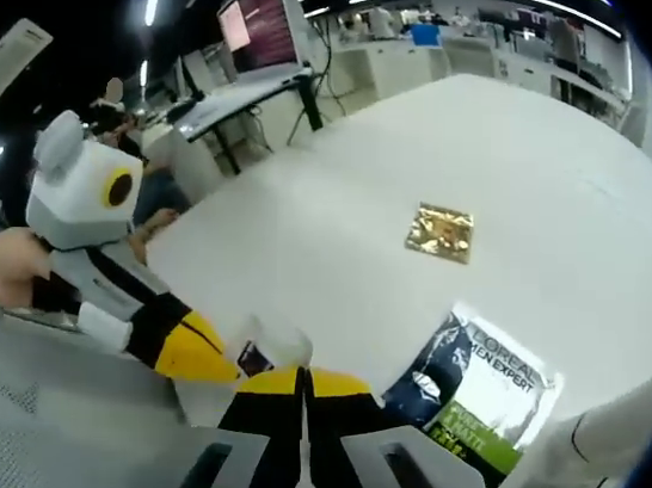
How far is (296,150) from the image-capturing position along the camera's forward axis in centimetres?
45.1

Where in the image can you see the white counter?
[596, 197]

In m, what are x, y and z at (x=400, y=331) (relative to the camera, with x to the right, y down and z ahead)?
(0.058, 0.065, 0.179)

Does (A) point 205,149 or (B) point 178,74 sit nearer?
(B) point 178,74

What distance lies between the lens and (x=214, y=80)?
11.462 ft

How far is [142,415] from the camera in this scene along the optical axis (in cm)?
13.4

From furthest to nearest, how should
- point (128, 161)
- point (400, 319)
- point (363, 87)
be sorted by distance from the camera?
point (363, 87) > point (400, 319) > point (128, 161)

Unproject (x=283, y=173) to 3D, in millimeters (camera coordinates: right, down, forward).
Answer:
(-68, -115, 398)

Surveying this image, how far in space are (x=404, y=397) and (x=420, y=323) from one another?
0.059m

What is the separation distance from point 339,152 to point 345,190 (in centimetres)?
11.6

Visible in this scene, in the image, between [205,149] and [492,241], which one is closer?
[492,241]

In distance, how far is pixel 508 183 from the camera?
26.1 cm

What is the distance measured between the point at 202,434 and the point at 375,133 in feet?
1.559

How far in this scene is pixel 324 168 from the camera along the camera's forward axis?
37.5 cm

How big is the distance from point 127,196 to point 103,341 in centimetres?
9.4

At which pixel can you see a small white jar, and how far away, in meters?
[275,345], 0.132 meters

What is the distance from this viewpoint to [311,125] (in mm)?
645

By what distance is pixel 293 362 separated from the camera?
128 millimetres

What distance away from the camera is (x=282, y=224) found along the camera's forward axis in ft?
0.994
